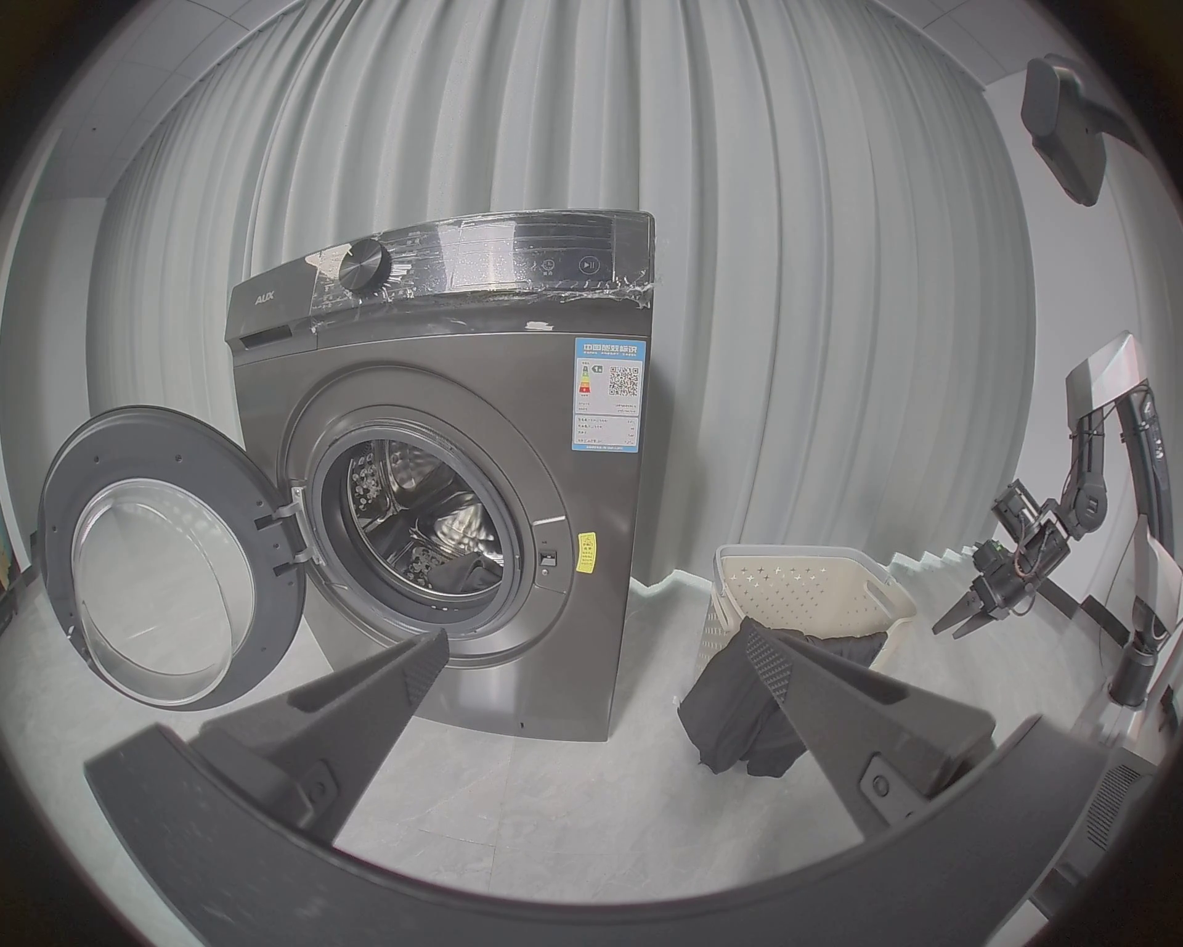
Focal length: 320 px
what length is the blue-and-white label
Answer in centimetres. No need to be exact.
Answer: Around 11 centimetres, longest side.
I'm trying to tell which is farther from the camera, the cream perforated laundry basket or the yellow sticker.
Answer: Looks like the cream perforated laundry basket.
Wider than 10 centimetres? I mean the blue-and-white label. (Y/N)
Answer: N
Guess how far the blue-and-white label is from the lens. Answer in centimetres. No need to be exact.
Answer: 29 centimetres.
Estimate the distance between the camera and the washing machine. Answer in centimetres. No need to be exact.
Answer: Somewhere near 31 centimetres.
